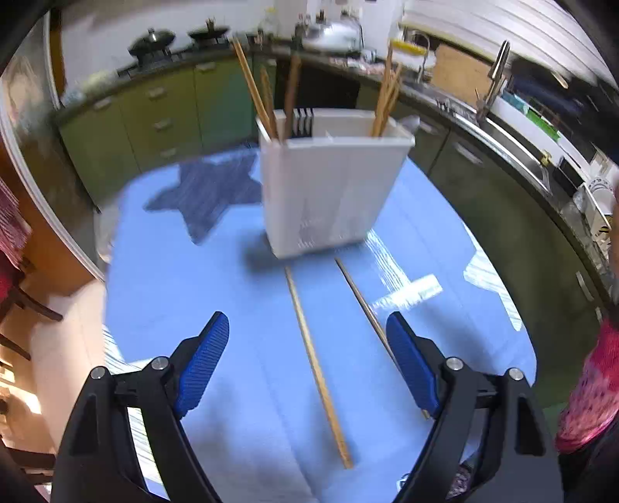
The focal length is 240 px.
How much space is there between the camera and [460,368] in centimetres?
6.4

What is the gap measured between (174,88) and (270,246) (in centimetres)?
137.6

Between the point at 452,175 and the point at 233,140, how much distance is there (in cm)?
151.4

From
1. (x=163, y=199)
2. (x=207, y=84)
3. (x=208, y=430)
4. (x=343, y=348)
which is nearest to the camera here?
(x=208, y=430)

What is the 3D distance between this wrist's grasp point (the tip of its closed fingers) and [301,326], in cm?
12.4

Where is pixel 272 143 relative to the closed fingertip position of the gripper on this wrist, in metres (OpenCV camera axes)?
(-0.026, -0.118, 0.033)

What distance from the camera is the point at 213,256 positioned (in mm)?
285

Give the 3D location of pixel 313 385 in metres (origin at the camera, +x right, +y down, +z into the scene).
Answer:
(0.006, 0.131, 0.211)

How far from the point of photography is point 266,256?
0.961ft

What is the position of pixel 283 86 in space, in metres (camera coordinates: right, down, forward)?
(-0.133, -0.941, 1.088)

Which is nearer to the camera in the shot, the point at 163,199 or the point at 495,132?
the point at 163,199

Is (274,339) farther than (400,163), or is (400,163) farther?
(274,339)

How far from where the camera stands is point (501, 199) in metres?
0.556

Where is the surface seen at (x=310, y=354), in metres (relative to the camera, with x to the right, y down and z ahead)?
(0.003, 0.102, 0.229)

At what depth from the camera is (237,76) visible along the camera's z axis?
1.172 metres

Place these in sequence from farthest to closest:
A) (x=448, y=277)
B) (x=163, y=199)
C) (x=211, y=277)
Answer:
(x=163, y=199), (x=448, y=277), (x=211, y=277)

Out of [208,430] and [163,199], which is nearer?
[208,430]

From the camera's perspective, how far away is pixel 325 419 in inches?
7.55

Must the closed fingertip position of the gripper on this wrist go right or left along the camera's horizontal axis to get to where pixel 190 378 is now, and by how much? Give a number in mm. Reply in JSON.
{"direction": "left", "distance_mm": 41}

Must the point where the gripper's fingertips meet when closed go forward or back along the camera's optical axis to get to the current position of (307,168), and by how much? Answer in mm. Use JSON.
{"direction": "forward", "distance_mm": 56}

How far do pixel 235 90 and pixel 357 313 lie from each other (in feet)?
5.285

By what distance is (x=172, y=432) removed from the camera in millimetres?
43

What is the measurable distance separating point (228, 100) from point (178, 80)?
0.400m

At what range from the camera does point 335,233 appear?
11.24 inches

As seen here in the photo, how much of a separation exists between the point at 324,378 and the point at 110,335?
25.8cm

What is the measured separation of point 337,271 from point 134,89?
4.741 ft

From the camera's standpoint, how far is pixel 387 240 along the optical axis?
331 mm
